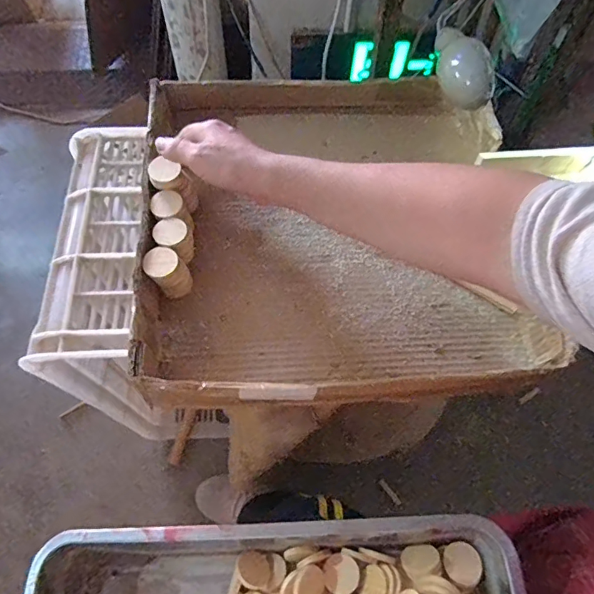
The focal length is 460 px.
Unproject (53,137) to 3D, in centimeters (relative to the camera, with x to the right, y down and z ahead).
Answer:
(-72.3, -47.4, 137.7)

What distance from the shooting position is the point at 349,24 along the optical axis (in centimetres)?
84.2

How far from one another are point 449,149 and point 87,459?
931 millimetres

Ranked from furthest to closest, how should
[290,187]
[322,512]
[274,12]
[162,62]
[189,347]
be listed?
[162,62]
[274,12]
[322,512]
[189,347]
[290,187]

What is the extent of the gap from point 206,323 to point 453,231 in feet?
0.900

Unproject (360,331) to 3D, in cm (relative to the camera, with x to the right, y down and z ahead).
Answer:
(6.7, 3.6, 49.3)

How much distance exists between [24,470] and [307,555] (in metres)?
0.823

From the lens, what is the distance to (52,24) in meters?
1.527

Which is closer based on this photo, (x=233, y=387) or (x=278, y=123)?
(x=233, y=387)

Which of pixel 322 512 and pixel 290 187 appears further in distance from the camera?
pixel 322 512

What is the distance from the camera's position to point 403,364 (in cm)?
48.1

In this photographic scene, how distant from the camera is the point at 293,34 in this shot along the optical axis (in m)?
0.858

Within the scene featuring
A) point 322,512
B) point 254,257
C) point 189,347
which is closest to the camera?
point 189,347

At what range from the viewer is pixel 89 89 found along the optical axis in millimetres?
1428

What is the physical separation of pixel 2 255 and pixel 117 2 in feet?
2.387

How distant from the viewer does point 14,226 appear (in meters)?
1.259

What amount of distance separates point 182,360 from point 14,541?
0.817 m

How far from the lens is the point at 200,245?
537mm

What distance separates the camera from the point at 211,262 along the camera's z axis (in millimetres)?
529

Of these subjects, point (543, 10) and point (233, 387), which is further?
point (543, 10)

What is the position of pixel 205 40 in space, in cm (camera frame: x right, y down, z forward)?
(-17.9, -50.2, 90.6)

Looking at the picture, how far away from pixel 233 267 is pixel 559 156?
1.288 ft

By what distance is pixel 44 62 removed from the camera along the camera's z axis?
156.2cm
